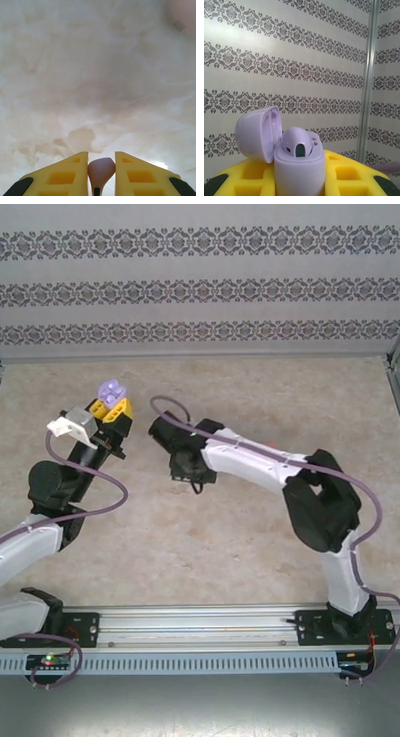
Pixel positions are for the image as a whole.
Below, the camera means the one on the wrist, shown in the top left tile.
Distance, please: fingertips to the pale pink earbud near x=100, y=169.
0.5cm
